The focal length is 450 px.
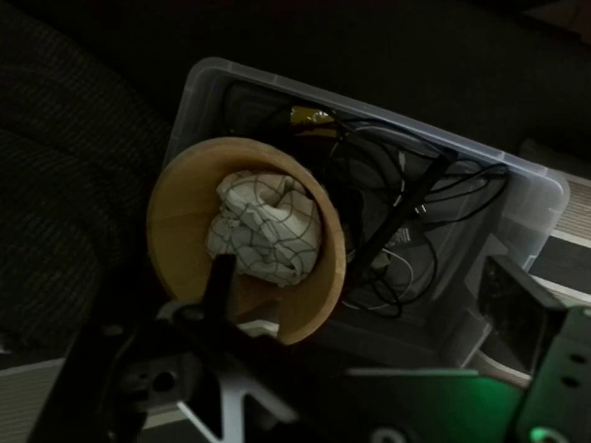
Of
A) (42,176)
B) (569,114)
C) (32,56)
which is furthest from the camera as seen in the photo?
(569,114)

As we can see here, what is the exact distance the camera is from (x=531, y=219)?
0.716m

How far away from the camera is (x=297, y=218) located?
0.635 m

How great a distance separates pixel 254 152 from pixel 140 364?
0.494 meters

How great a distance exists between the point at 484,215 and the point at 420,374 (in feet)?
2.514

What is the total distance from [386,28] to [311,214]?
318 mm

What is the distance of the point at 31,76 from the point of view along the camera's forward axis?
2.151 feet

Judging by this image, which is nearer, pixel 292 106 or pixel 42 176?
pixel 42 176

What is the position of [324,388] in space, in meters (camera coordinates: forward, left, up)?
(0.083, -0.005, -0.031)

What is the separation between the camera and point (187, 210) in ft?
2.303

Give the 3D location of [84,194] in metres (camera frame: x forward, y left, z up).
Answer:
(0.621, 0.298, 0.039)

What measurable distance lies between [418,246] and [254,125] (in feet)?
1.176

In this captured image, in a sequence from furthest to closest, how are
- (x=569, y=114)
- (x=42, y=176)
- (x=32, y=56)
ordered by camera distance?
(x=569, y=114)
(x=32, y=56)
(x=42, y=176)

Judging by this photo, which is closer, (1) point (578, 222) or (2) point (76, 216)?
(2) point (76, 216)

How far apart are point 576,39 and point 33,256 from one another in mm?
832

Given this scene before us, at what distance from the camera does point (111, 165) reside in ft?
2.203

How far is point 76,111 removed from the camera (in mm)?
666

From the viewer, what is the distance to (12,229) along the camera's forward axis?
21.24 inches

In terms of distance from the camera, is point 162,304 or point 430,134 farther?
point 162,304

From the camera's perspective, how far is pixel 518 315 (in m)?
0.139

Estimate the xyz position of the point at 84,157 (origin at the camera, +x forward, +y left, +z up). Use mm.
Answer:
(656, 314, 96)

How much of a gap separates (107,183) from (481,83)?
0.598 metres

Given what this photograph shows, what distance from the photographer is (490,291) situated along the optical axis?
15.8 cm
